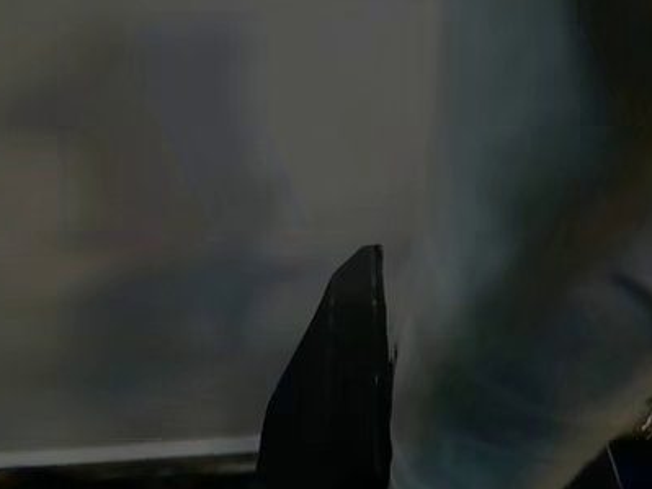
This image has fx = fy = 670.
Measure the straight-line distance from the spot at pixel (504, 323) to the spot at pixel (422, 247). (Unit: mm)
11 mm
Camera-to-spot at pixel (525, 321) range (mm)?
59 mm
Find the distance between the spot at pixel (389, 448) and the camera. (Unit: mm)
71 mm
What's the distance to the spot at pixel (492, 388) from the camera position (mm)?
61 mm
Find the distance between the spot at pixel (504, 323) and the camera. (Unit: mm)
60 mm
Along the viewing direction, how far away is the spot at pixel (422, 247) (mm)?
65 mm
